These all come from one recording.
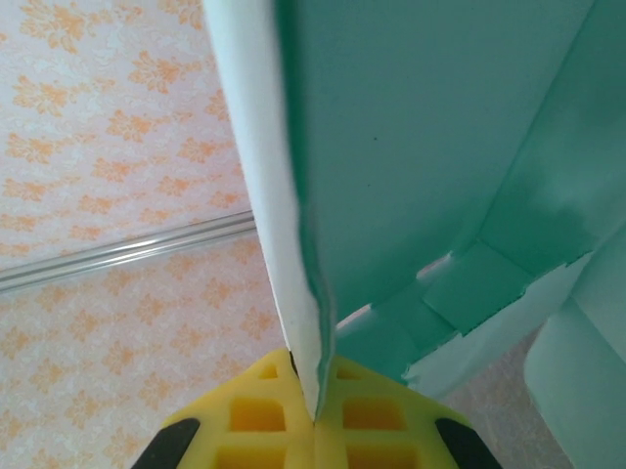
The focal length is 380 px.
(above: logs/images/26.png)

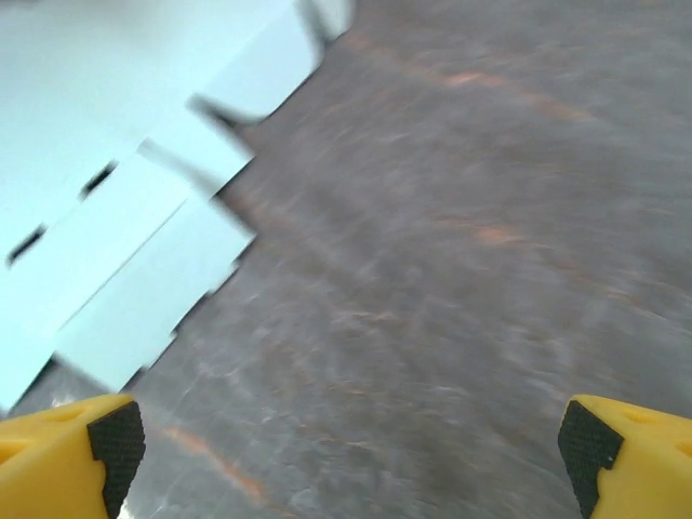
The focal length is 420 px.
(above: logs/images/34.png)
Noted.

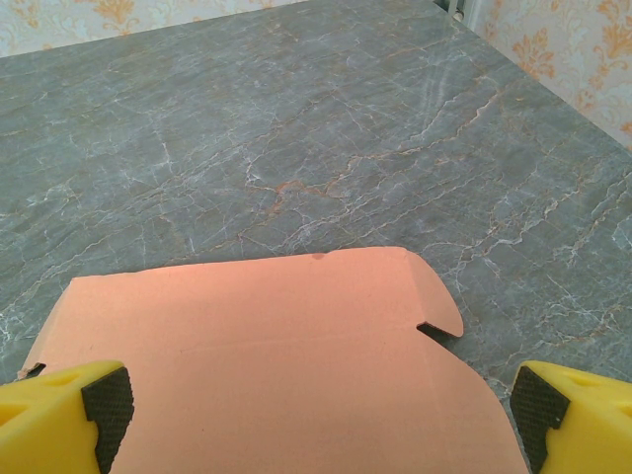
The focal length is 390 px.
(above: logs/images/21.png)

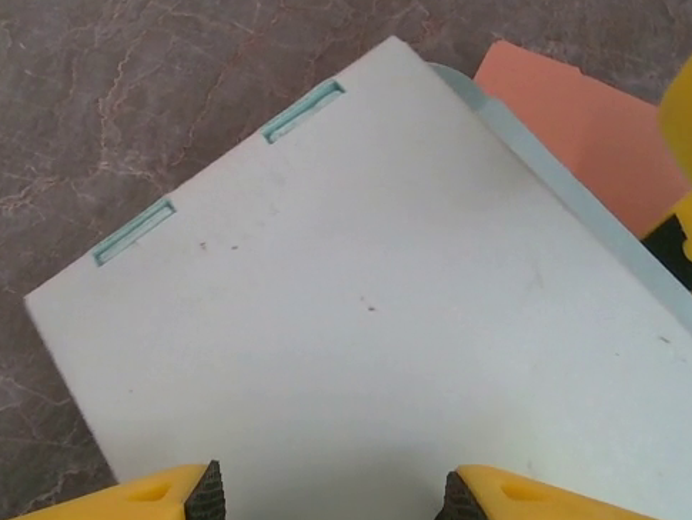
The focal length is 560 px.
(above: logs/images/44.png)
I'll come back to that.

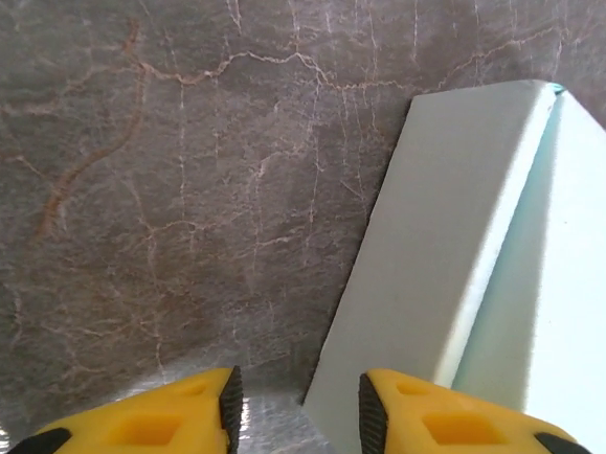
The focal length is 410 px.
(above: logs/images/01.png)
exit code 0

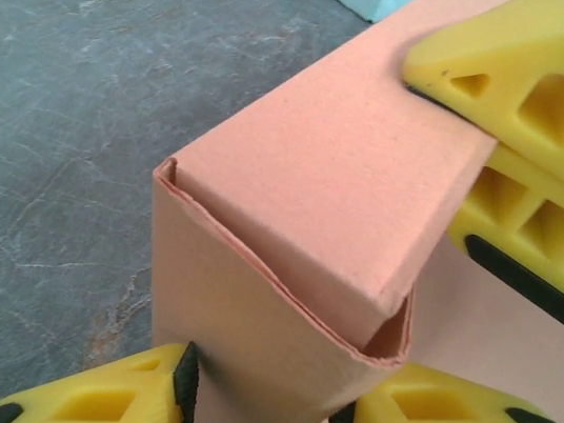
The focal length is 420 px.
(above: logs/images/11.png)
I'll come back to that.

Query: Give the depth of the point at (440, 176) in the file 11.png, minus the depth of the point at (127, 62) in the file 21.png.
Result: -26.6 centimeters
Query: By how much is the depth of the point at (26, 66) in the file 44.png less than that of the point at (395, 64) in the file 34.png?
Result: 7.5 centimeters
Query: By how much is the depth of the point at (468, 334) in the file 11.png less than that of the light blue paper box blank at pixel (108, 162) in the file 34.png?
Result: 3.6 centimeters
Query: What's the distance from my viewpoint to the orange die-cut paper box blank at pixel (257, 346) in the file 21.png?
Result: 15.1 centimeters
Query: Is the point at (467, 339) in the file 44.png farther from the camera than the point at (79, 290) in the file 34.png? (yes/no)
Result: no
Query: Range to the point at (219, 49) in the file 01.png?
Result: 9.1 centimeters
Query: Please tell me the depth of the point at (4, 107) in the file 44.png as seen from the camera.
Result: 19.1 centimeters
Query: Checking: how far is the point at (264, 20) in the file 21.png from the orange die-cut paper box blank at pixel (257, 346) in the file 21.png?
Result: 34.1 centimeters
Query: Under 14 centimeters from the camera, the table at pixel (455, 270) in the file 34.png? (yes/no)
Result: no
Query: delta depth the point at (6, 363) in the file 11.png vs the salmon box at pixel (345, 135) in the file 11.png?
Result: 5.3 centimeters
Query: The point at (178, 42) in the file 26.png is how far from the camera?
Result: 39.2 centimeters
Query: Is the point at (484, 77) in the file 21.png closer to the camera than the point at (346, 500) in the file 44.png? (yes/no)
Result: no
